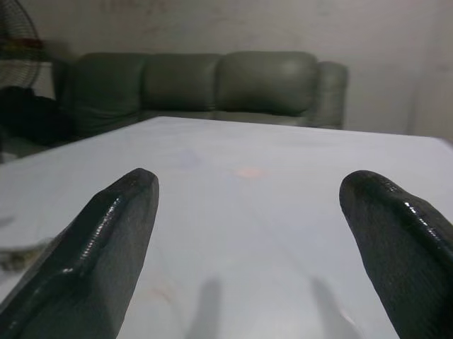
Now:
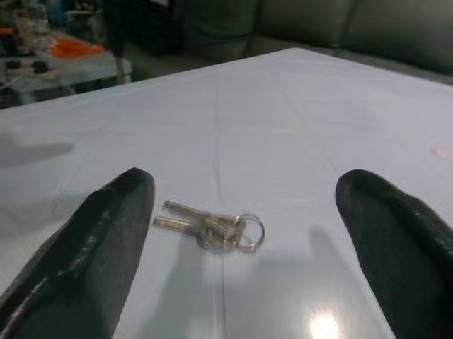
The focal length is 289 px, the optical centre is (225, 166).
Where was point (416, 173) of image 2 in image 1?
[213, 187]
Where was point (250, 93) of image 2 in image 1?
[101, 158]
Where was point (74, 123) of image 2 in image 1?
out of view
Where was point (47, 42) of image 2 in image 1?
out of view
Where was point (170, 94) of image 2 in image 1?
[20, 171]
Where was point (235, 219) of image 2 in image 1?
hidden
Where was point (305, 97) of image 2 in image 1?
[150, 153]
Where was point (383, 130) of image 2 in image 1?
[204, 164]
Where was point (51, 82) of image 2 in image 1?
out of view
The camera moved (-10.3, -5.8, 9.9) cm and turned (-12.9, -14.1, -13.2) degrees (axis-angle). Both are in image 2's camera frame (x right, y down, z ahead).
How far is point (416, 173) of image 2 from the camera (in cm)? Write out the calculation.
Same point in image 1: (213, 187)
Lens distortion: small
With the camera's turn undone = (213, 187) rotated by (12.9, 14.1, 13.2) degrees = (288, 127)
Shift in x = 288 - 416 = -128 px
Pixels from centre = 288 - 225 = 63 px
Depth = (focal length * move right - pixels from centre * move ahead) / shift = (289 * (-10.3) - 63 * 9.9) / (-128) = (-2976.7 - 623.7) / (-128) = -3600.4 / (-128) = 28.1 cm
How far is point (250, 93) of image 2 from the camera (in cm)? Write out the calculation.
Same point in image 1: (101, 158)
Lens distortion: small
With the camera's turn undone = (101, 158) rotated by (12.9, 14.1, 13.2) degrees = (187, 75)
Shift in x = 187 - 250 = -63 px
Pixels from centre = 187 - 225 = -38 px
Depth = (focal length * move right - pixels from centre * move ahead) / shift = (289 * (-10.3) - (-38) * 9.9) / (-63) = (-2976.7 - (-376.2)) / (-63) = -2600.5 / (-63) = 41.3 cm
